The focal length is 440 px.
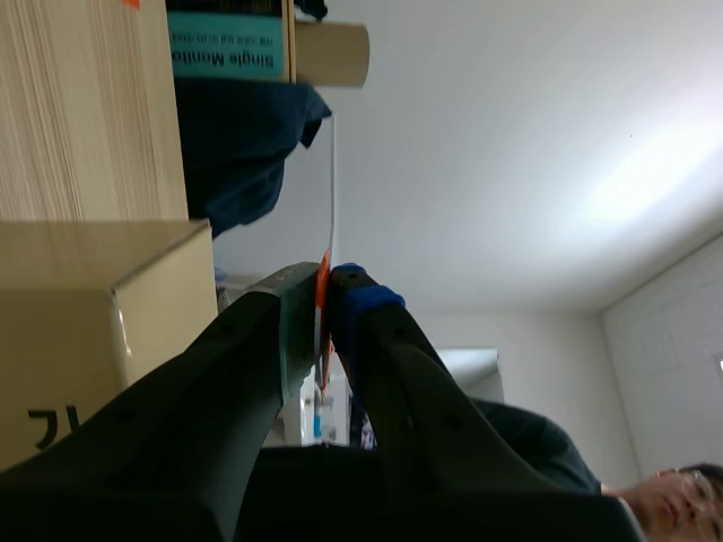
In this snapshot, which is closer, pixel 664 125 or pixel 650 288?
pixel 664 125

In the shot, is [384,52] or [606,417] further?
[606,417]

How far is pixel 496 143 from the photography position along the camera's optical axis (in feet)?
4.24

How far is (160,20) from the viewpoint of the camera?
406 mm

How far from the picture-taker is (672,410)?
196.8 centimetres

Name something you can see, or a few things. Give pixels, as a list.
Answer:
- person (667, 497)
- disc (332, 192)

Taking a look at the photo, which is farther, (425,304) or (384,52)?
(425,304)

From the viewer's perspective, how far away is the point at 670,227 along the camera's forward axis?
1.66 meters

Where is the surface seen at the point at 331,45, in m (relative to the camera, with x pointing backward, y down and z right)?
(-0.554, -0.281, -0.047)

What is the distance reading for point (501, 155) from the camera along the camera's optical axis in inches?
52.47

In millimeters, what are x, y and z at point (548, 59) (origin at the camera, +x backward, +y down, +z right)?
(-1039, -497, 427)

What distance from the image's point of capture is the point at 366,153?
1.33 m

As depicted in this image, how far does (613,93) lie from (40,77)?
4.078 ft

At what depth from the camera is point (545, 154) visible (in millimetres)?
1324

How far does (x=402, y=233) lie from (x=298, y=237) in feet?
1.35

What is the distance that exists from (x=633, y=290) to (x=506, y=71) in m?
1.61

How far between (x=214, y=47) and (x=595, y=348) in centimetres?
252.7

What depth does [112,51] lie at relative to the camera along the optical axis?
32.3 centimetres
